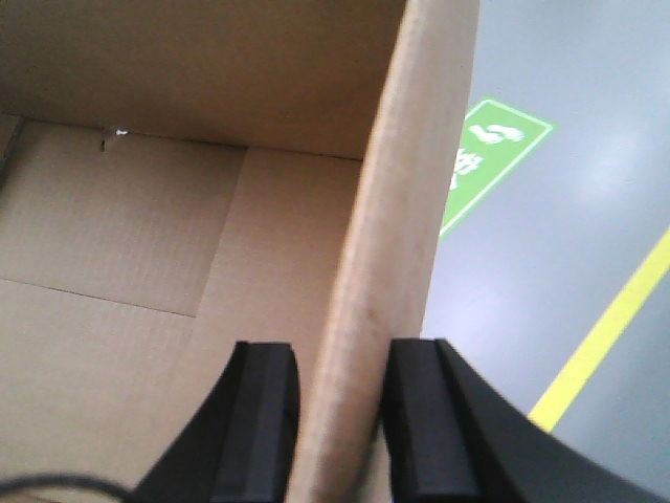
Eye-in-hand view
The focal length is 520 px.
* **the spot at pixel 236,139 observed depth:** 34.5 cm
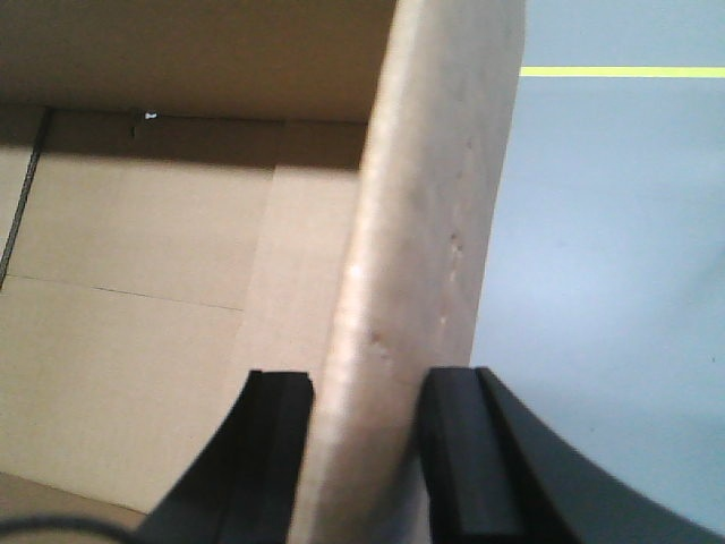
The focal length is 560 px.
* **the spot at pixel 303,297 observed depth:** 33.6 cm
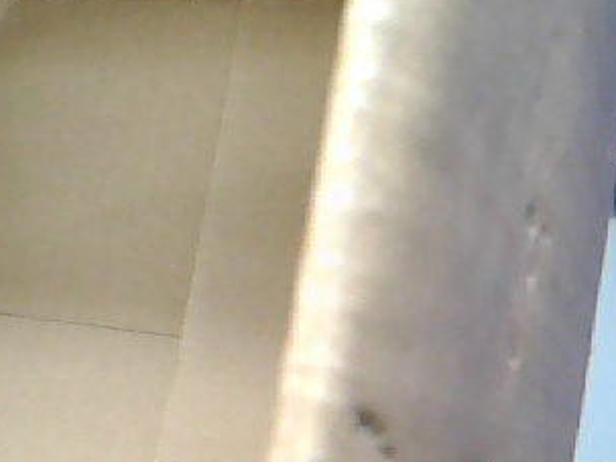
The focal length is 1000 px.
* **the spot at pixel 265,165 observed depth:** 35.2 cm
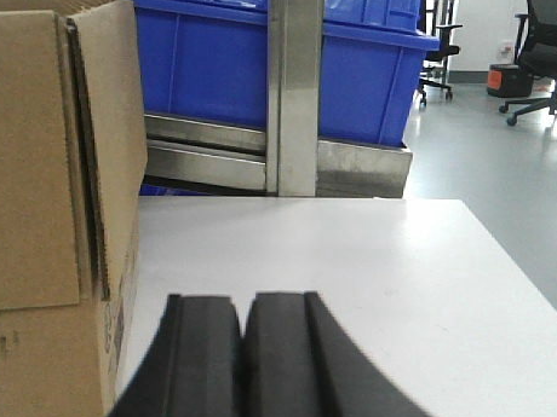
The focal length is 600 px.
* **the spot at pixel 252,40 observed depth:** 76.2 cm
